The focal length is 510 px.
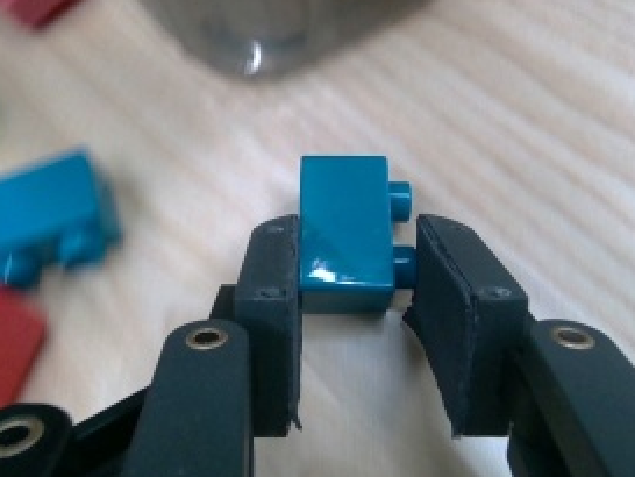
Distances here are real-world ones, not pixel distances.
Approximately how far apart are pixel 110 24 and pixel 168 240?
0.08 metres

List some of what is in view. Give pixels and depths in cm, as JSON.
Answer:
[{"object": "teal brick", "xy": [345, 219], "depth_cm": 9.3}]

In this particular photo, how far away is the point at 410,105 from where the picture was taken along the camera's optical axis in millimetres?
136

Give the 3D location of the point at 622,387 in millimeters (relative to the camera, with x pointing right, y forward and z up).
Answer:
(35, 58, -17)

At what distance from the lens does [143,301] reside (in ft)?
0.38

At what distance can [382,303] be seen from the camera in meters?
0.09

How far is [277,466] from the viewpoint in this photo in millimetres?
100

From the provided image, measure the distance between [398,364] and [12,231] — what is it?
8.8cm

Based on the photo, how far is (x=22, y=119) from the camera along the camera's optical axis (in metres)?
0.14

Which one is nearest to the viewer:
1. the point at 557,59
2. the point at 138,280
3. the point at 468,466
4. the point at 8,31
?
the point at 468,466

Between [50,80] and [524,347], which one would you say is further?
[50,80]

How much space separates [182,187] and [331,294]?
6.0 centimetres

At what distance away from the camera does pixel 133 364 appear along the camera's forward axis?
11.0 centimetres

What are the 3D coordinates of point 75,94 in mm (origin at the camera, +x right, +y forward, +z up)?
(-71, 146, 42)

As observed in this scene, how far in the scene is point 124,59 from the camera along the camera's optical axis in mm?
151

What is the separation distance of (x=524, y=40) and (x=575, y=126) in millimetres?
32

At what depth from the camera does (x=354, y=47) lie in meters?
0.15

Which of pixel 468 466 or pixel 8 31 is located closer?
pixel 468 466
